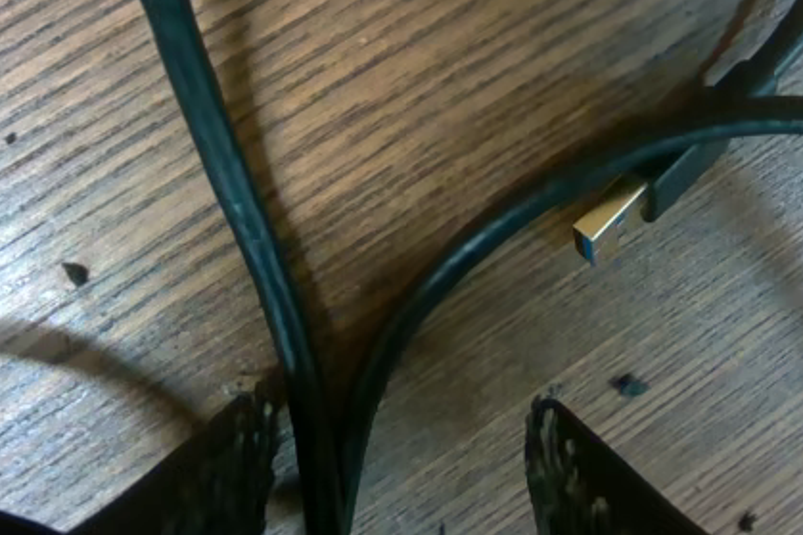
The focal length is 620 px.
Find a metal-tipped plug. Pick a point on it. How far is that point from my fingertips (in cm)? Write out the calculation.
Where the fingertips would meet: pixel (401, 427), depth ≈ 9.5 cm
Metal-tipped plug: pixel (612, 217), depth ≈ 10.2 cm
Forward = object depth − fingertip depth = 10.2 − 9.5 = 0.7 cm
Right of the fingertips ≈ 3.4 cm
Down from the fingertips ≈ -3.2 cm
Distance = √(forward² + right² + down²) = √(0.7² + 3.4² + (-3.2)²) = 4.7 cm
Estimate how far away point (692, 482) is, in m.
0.119
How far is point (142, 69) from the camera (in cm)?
8.8
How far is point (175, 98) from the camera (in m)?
0.090
